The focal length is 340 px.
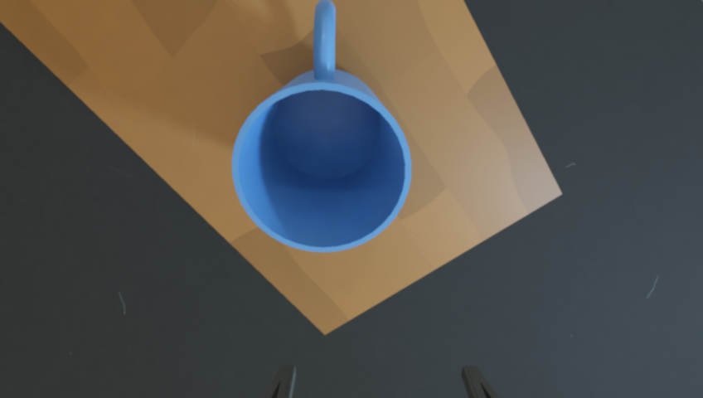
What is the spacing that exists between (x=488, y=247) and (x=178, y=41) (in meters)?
0.298

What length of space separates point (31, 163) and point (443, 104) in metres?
0.321

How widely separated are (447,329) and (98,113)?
35.9cm

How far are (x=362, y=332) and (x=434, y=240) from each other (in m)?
0.123

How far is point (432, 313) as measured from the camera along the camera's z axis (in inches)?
13.51

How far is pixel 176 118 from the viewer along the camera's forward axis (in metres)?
0.257

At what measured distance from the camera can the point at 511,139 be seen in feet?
0.899

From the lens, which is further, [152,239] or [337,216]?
[152,239]

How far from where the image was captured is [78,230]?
0.291 m

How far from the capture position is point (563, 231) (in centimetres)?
31.1

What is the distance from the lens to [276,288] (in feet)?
1.058

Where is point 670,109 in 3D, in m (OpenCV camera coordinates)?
(0.249, -0.070, 0.269)

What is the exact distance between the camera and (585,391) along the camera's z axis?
400mm

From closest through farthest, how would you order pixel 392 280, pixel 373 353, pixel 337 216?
pixel 337 216 → pixel 392 280 → pixel 373 353

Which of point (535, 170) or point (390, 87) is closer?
point (390, 87)

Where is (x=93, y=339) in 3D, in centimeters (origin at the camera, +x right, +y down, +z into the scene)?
(-25.4, 13.8, 33.9)

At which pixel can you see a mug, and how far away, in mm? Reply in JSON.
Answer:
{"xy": [322, 156], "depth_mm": 269}

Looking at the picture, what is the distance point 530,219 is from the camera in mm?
304
